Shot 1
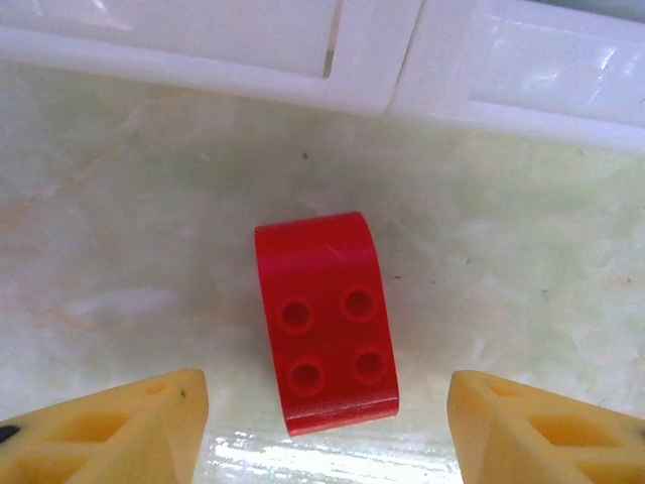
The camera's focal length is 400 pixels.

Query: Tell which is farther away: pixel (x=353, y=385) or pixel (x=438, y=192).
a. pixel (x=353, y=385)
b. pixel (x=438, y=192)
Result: b
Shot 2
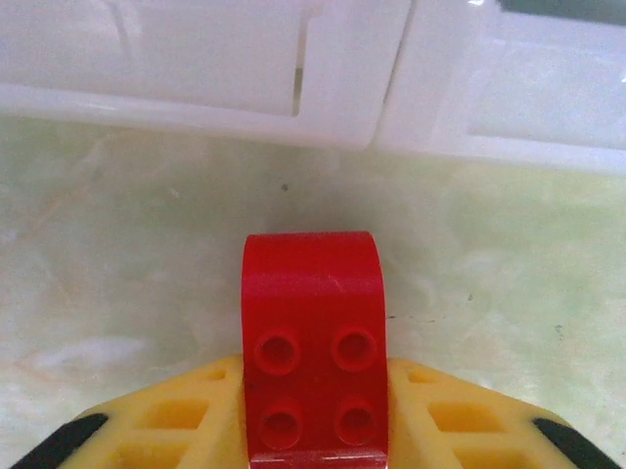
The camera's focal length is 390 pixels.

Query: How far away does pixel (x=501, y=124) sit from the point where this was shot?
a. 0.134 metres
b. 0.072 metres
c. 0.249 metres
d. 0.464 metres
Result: b
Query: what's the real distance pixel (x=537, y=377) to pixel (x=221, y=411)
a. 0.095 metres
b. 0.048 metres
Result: a
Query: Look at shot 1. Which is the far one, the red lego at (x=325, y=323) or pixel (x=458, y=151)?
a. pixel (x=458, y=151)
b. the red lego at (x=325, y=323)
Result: a
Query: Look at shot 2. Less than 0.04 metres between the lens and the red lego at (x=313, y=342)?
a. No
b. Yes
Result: a
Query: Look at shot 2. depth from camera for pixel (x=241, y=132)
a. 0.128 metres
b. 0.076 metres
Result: b
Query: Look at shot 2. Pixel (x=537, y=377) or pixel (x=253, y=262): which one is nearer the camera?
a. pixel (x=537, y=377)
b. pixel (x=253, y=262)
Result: b
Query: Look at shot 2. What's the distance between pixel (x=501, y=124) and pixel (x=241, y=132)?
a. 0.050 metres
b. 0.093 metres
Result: a
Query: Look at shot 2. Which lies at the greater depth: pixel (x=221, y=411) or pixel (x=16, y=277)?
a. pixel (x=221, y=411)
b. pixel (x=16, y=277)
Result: b
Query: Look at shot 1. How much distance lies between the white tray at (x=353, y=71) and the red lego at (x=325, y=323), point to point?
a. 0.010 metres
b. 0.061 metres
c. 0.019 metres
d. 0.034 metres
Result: b
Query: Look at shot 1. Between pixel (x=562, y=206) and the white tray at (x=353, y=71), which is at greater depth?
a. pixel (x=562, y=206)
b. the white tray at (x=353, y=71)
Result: a
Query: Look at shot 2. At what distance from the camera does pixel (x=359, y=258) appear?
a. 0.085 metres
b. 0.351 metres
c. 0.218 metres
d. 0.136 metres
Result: a
